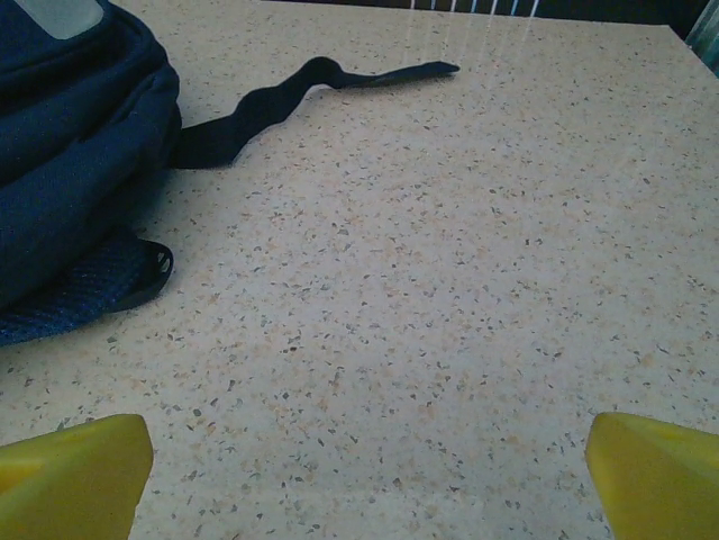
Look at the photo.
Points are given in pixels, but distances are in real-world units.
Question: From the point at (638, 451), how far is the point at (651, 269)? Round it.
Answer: I'd say 18 cm.

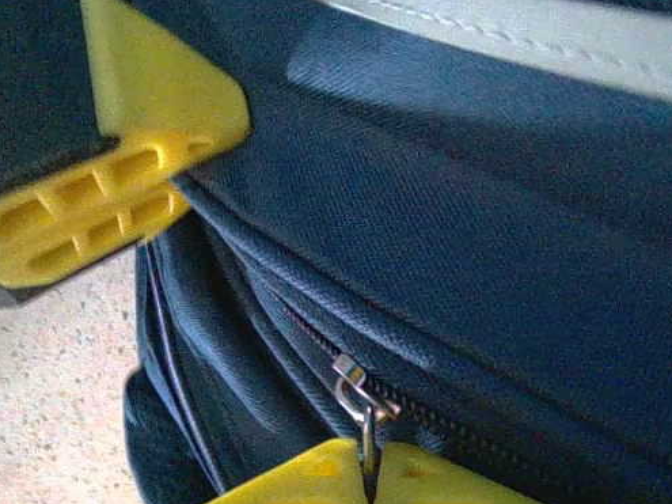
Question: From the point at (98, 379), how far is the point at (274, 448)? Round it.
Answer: I'd say 16 cm.

